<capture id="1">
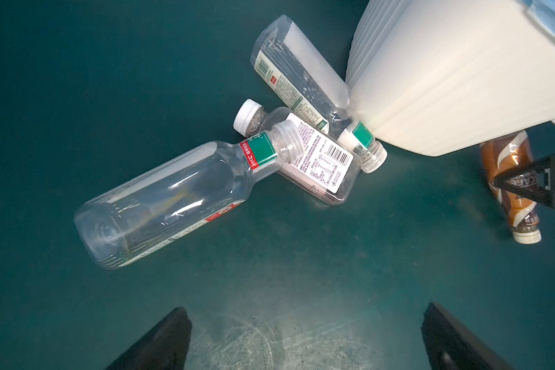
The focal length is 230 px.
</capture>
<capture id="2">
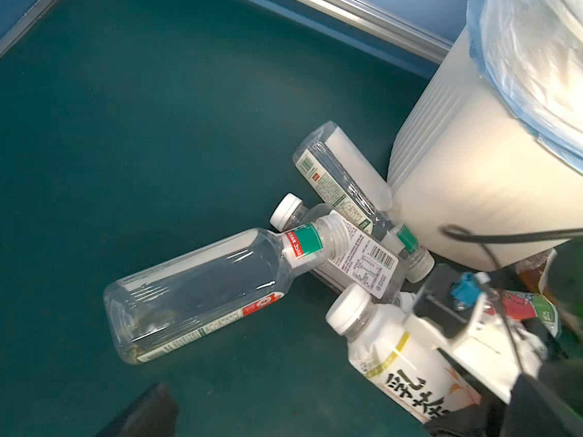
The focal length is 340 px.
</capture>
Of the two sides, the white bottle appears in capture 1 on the left.
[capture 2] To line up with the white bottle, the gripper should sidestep right.
